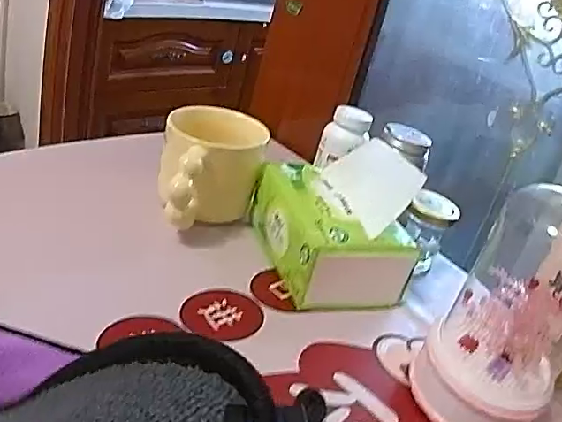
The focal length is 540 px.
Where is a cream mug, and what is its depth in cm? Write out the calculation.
Location: (212, 155)
Endpoints: (160, 162), (257, 175)
Size in the image = sqrt((257 - 160)^2 + (175 - 162)^2) = 98 px
Physical size: about 8.5 cm
Distance = focal length * physical size / size in the image = 540 * 8.5 / 98 = 46.8 cm
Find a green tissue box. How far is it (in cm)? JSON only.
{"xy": [320, 250], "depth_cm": 39.0}
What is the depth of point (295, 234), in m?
0.416
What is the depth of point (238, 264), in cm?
45.4
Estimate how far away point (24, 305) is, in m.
0.355
